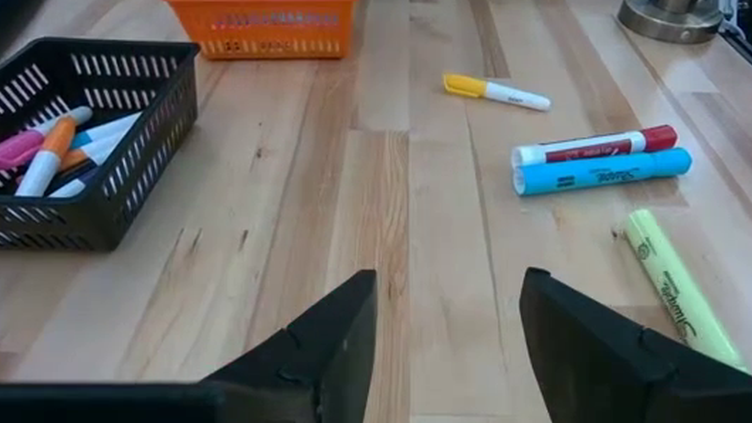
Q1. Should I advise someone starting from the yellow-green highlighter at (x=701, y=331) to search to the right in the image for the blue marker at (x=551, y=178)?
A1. no

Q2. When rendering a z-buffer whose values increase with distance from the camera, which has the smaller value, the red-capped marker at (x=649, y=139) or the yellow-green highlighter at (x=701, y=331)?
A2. the yellow-green highlighter

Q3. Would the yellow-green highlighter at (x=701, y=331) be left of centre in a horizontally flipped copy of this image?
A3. yes

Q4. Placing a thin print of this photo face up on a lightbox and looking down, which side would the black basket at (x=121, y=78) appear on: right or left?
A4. left

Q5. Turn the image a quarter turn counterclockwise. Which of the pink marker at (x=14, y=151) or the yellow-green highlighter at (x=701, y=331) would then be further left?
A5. the pink marker

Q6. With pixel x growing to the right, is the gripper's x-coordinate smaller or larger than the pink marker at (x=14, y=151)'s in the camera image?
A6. larger

